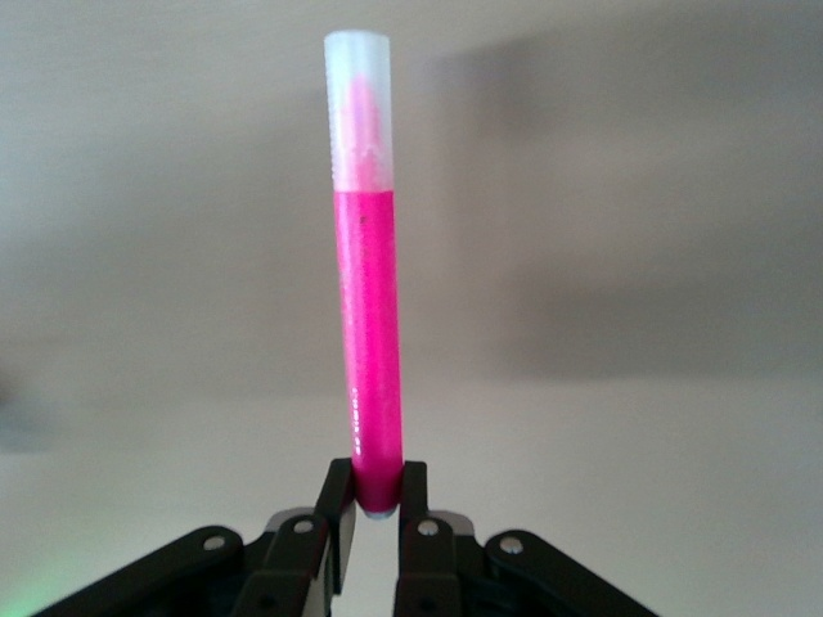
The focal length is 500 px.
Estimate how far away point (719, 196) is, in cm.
17.5
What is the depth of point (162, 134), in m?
0.20
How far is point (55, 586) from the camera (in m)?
0.47
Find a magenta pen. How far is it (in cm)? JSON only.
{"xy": [358, 80], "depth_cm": 11.2}
